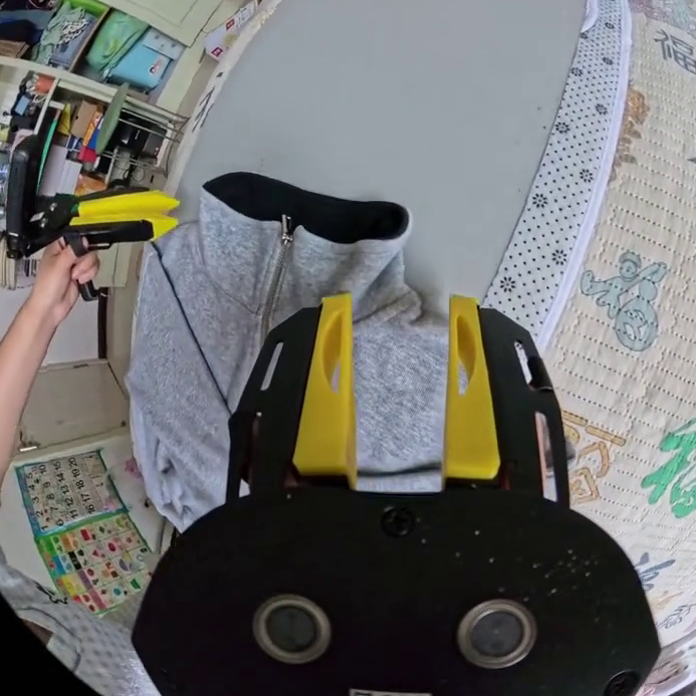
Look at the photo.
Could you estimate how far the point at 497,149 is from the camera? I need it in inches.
5.2 in.

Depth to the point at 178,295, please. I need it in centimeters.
31.8 cm.

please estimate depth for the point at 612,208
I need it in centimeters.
10.7 cm.

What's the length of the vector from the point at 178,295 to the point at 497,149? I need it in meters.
0.363 m.

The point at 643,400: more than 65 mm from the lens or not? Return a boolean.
True

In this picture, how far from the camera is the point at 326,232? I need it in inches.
7.5 in.

